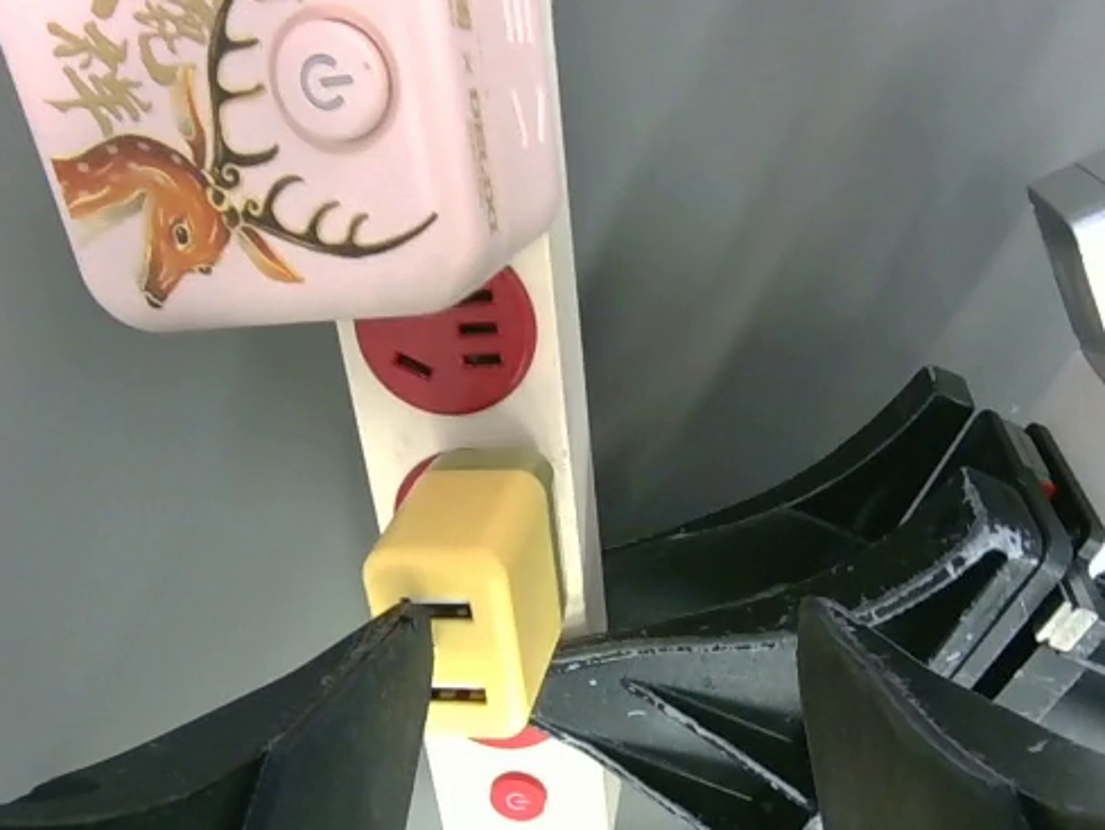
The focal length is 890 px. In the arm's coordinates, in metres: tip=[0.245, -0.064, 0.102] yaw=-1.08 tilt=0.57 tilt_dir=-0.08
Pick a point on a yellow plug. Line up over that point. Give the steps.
Yellow plug: pixel (466, 550)
Going straight down, the gripper lands at: (498, 452)
Gap right in the image ≈ -0.021 m
Gap up in the image ≈ 0.011 m, ignoring height (the point only appears below the landing spot because of the viewpoint)
Image right, in the arm's axes = (cos(yaw), sin(yaw)) = (cos(-1.08), sin(-1.08)) = (0.471, -0.882)
Image up, in the arm's axes = (-sin(yaw), cos(yaw)) = (0.882, 0.471)
Move = gap right · image right + gap up · image up = -0.021 · (0.471, -0.882) + 0.011 · (0.882, 0.471) = (0.000, 0.024) m
New position = tip + move = (0.245, -0.064) + (0.000, 0.024) = (0.245, -0.040) m
Length of the move = √(0.000² + 0.024²) = 0.024 m
Already lined up (within 0.02 m)? 0.024 ≥ 0.02, so no
